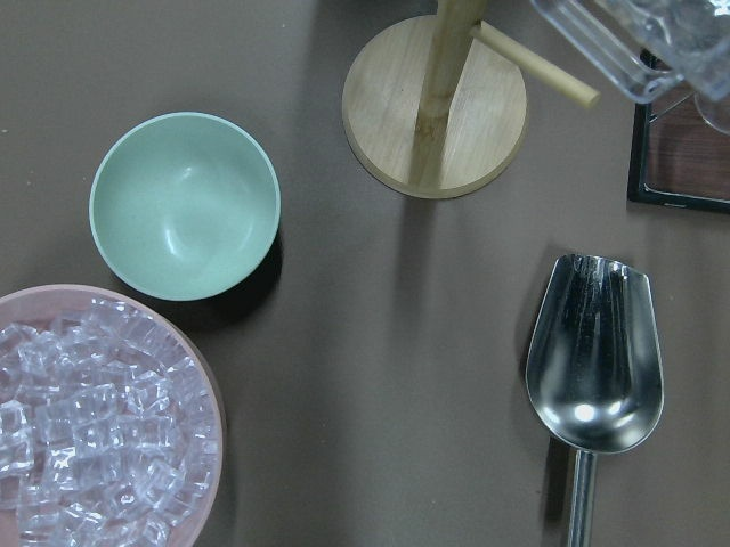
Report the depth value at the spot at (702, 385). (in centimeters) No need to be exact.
41 cm

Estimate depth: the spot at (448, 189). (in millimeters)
417 mm

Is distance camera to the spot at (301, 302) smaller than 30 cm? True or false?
false

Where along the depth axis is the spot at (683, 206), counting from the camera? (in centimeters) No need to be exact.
42 cm

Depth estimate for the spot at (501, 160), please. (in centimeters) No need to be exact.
42 cm

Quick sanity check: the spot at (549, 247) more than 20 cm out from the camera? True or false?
true

